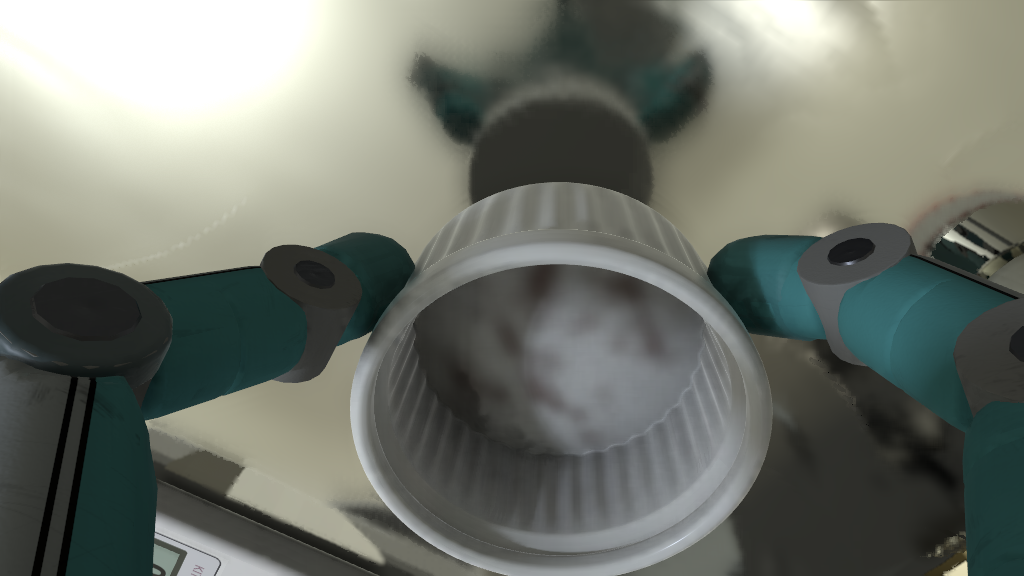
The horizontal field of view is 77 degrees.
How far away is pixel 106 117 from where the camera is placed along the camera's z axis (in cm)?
22.5

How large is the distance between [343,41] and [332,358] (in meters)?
0.123

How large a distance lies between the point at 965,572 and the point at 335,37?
1.130 feet

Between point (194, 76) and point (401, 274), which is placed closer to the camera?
point (401, 274)

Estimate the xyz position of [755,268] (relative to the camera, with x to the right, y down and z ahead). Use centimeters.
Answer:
(5.0, -0.4, 13.4)

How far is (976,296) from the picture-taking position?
3.73 inches

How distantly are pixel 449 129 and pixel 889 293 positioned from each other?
0.494 feet

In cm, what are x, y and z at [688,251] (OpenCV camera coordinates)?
(4.1, -0.9, 15.1)

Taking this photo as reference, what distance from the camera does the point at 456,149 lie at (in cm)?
22.2

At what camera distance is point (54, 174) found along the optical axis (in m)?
0.236

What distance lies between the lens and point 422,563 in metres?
0.314

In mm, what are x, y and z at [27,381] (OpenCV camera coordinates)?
(-57, 11, 76)

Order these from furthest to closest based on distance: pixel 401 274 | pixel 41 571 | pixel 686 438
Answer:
pixel 686 438 > pixel 401 274 > pixel 41 571

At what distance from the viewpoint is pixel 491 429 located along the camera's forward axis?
187 millimetres

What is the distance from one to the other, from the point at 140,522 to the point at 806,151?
21.0cm

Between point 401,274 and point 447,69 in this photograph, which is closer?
point 401,274

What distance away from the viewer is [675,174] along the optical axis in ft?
0.722

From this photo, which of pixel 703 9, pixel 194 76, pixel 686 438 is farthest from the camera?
pixel 194 76

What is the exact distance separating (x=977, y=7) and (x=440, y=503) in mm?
209

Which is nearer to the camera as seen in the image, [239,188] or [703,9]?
[703,9]

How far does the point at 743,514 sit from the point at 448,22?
0.771 ft

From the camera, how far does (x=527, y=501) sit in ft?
0.570

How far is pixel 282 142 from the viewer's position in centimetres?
22.5
